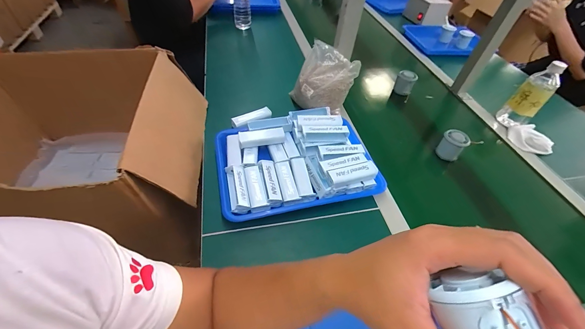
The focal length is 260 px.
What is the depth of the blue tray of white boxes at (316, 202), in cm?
57.1
